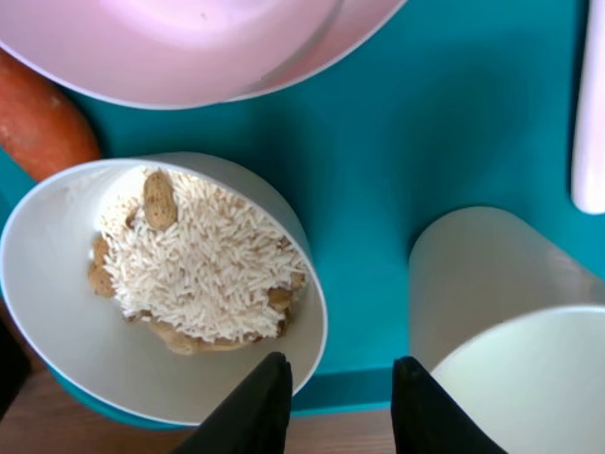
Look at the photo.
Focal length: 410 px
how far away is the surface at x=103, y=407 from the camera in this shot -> 23.4 cm.
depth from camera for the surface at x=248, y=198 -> 12.9 cm.
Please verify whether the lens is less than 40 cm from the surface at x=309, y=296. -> Yes.
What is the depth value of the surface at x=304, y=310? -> 17.9 cm.
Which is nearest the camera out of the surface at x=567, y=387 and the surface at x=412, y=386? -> The surface at x=412, y=386.
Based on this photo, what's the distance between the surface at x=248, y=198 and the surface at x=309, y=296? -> 6.4 cm.
